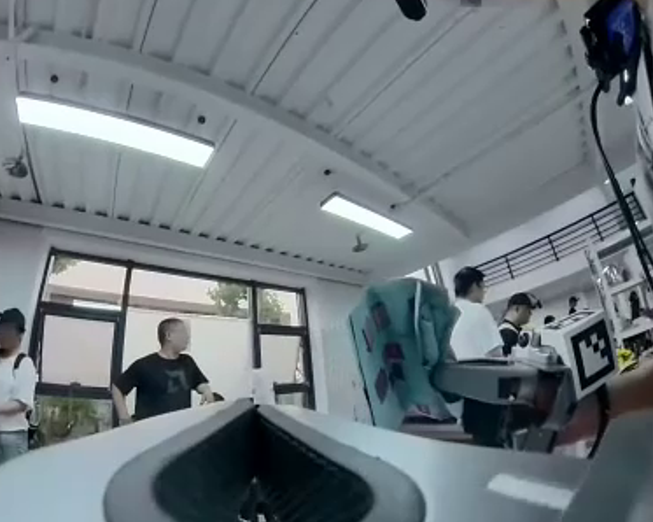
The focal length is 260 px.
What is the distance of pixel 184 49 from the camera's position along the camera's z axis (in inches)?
44.56

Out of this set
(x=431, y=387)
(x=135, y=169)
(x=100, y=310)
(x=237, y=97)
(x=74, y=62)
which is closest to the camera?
(x=431, y=387)

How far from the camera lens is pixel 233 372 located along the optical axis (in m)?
3.016

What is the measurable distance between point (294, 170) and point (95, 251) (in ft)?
7.787

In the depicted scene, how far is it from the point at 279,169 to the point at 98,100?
1.514 metres

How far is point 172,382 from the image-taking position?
1.376 metres

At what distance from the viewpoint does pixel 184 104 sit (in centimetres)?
143.3

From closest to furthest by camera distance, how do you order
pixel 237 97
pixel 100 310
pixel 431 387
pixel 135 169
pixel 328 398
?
pixel 431 387, pixel 237 97, pixel 135 169, pixel 100 310, pixel 328 398

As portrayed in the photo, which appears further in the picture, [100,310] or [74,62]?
[100,310]

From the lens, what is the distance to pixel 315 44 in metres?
1.331

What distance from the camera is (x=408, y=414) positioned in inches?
9.72

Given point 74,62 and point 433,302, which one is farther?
point 74,62

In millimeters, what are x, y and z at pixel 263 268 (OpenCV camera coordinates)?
(-889, 110, 3690)

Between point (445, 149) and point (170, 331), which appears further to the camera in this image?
point (445, 149)

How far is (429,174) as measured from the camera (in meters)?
2.685

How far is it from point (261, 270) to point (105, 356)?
230.7 cm

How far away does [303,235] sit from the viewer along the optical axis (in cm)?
342.4

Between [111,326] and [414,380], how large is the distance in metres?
3.093

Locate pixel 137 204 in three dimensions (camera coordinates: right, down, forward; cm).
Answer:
(-185.4, -60.6, 215.9)

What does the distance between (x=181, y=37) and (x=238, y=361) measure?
10.927ft

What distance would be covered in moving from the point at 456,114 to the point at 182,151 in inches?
82.34

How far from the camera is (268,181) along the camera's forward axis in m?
2.350

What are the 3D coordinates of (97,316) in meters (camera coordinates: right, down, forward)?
(-2.400, 0.598, 2.075)
